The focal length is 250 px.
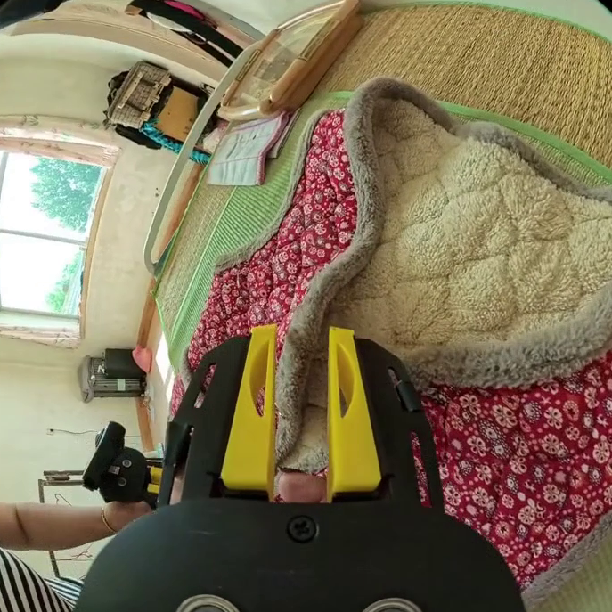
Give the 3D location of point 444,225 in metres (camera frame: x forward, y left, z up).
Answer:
(0.176, -0.108, 0.065)

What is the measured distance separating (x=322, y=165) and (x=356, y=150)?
0.176 ft

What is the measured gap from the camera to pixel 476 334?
14.9cm

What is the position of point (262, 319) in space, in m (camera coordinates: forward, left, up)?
(0.306, 0.054, -0.016)

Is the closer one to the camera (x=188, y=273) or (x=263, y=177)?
(x=263, y=177)

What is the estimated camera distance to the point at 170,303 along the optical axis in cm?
68.3

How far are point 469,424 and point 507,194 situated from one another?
0.533 feet

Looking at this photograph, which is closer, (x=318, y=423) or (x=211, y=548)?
(x=211, y=548)

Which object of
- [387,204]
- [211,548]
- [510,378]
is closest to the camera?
[211,548]

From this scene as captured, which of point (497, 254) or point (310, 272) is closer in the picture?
point (497, 254)

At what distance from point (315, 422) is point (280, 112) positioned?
0.50 meters

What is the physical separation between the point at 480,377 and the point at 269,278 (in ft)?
0.81

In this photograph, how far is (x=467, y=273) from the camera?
161 millimetres

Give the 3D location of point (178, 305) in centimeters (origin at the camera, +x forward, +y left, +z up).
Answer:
(63.0, 34.3, 0.9)

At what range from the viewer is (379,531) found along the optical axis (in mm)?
38

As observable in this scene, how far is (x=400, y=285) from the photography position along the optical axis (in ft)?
0.64

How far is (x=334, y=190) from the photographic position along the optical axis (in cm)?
25.2

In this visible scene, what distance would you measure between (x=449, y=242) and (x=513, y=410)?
0.411 ft

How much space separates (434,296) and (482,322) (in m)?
0.04

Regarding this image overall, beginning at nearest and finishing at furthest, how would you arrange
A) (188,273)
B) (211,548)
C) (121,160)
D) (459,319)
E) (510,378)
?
(211,548) < (510,378) < (459,319) < (188,273) < (121,160)

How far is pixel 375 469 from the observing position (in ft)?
0.19

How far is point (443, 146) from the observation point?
18.9 cm

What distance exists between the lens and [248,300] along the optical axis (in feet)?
1.10
